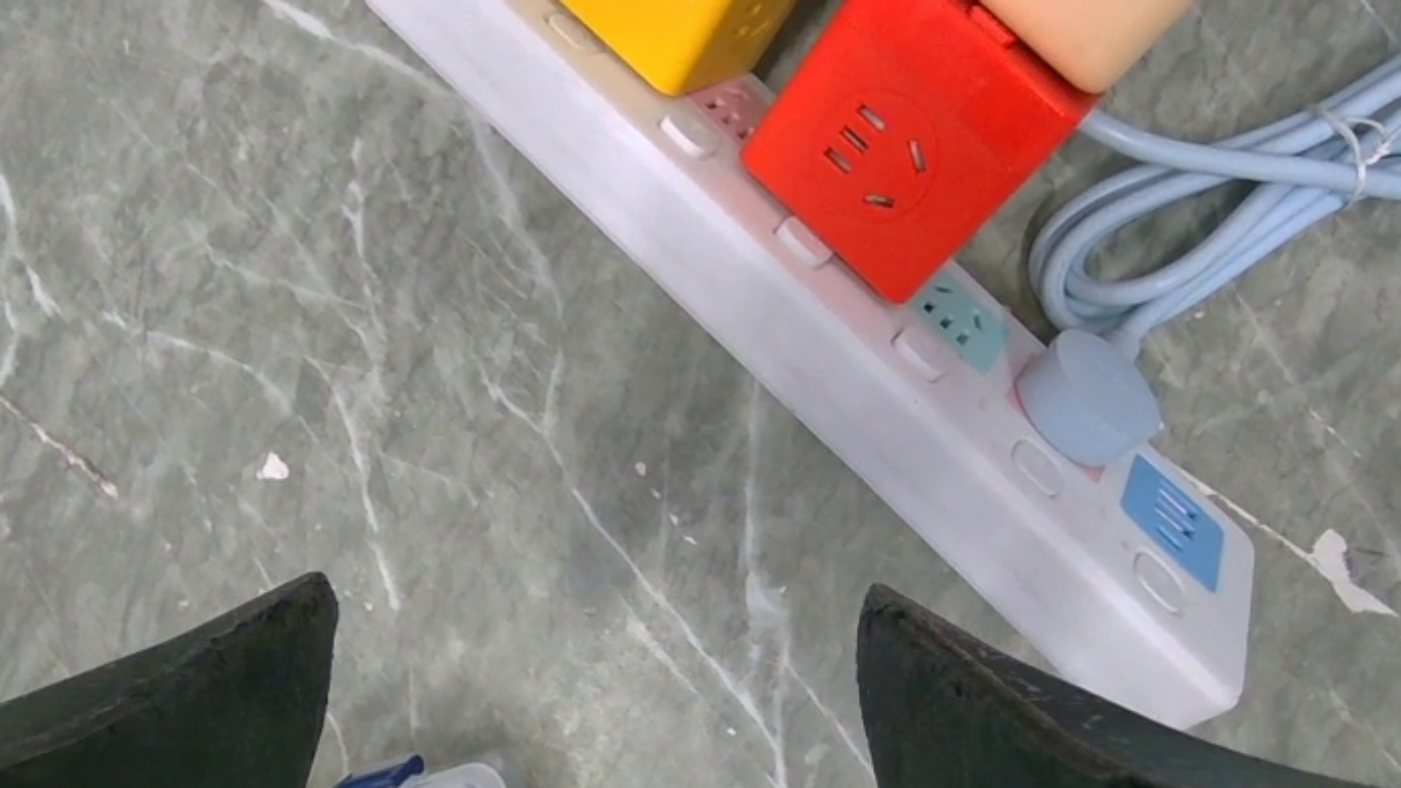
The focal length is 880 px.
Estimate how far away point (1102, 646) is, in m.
0.219
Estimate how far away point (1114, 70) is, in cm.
19.3
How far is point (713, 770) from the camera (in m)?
0.304
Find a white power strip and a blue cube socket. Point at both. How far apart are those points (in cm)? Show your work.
White power strip: pixel (1098, 554), depth ≈ 21.5 cm
Blue cube socket: pixel (1163, 510), depth ≈ 24.4 cm
Gap across the image ≈ 3.6 cm
Depth gap = 24.4 - 21.5 = 2.9 cm
Total distance = sqrt(gap across the image^2 + depth gap^2) = sqrt(3.6^2 + 2.9^2) = 4.6 cm
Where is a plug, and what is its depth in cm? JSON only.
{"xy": [923, 110], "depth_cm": 20.2}
